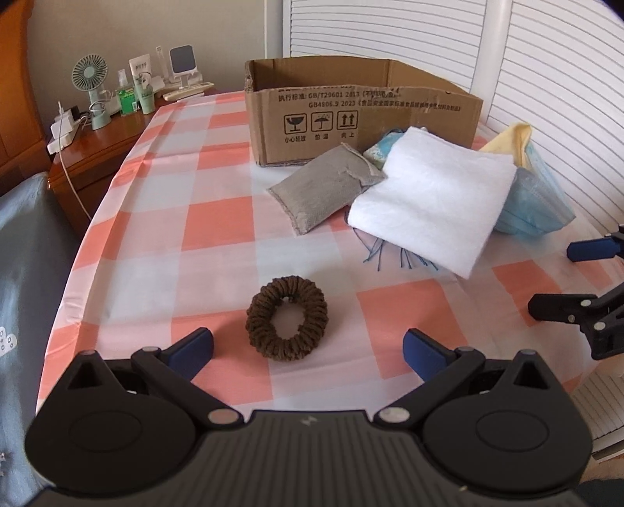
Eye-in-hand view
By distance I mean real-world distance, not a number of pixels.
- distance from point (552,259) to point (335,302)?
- 20.6 centimeters
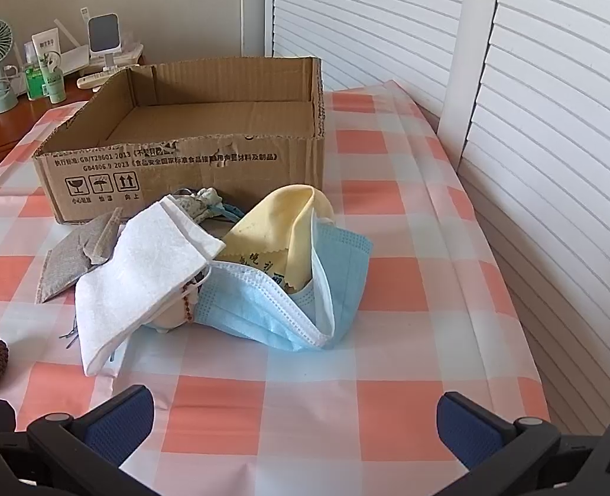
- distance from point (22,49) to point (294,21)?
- 69.0 centimeters
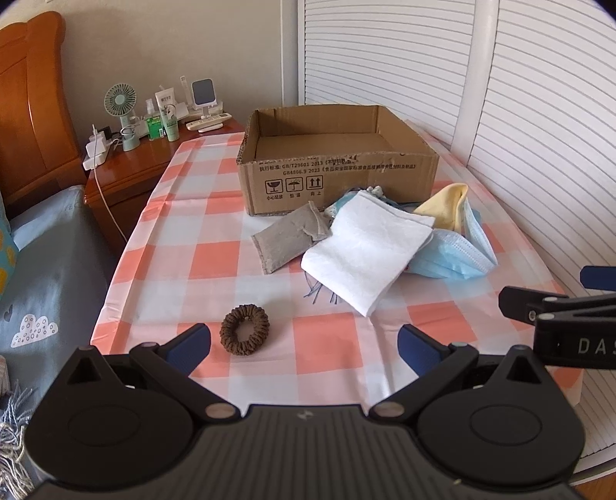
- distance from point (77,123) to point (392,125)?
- 101.4 centimeters
